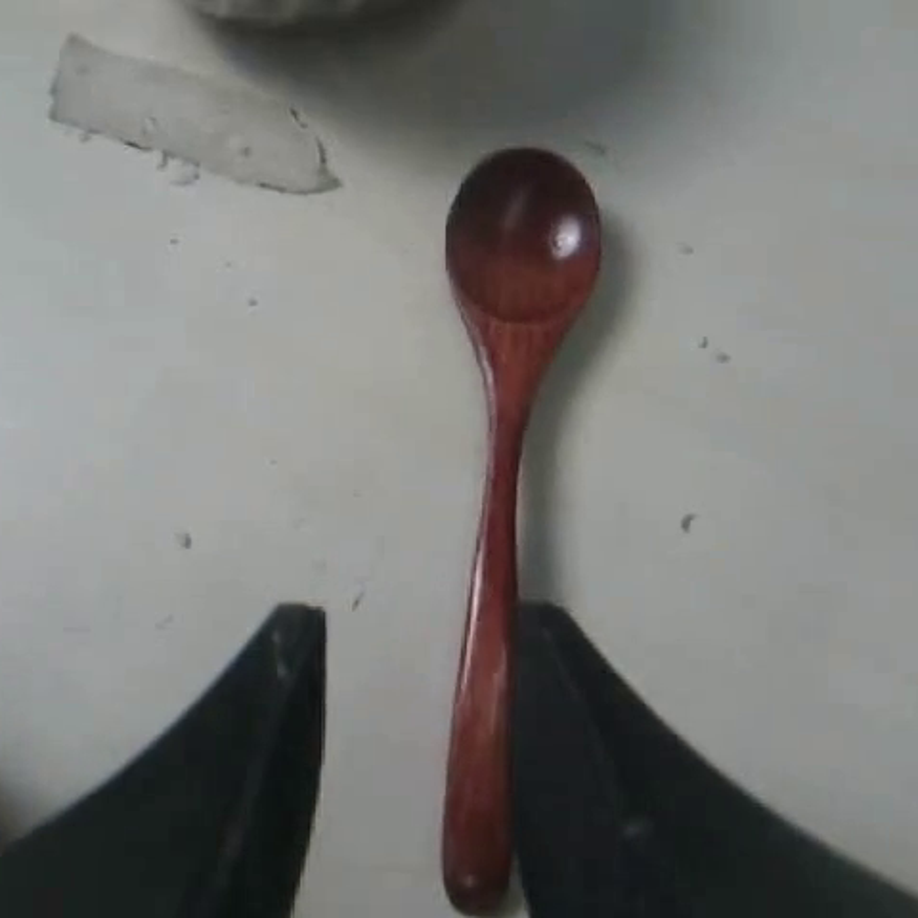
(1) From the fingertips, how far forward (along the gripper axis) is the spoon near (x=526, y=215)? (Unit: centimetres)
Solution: 14.5 cm
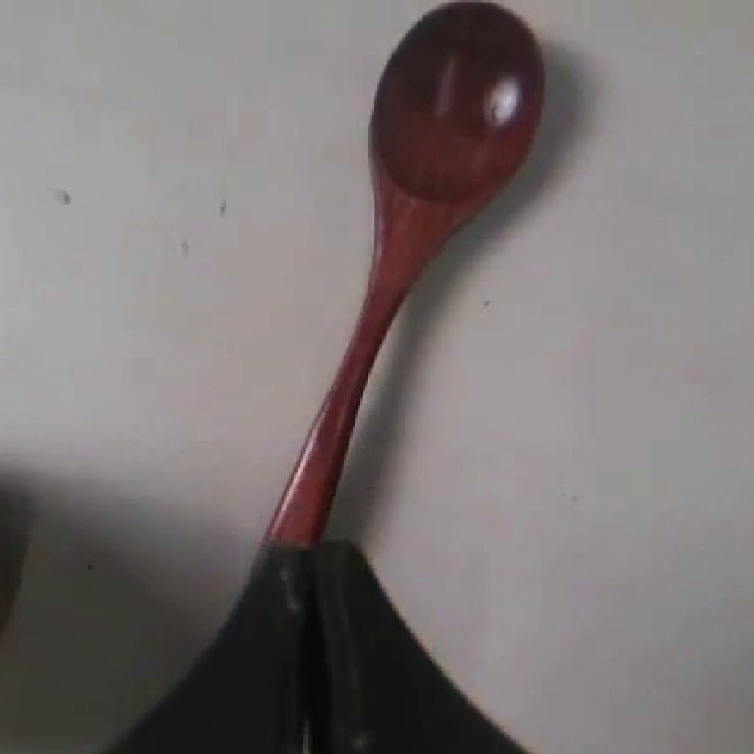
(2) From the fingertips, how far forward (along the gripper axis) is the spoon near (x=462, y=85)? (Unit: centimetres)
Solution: 11.4 cm
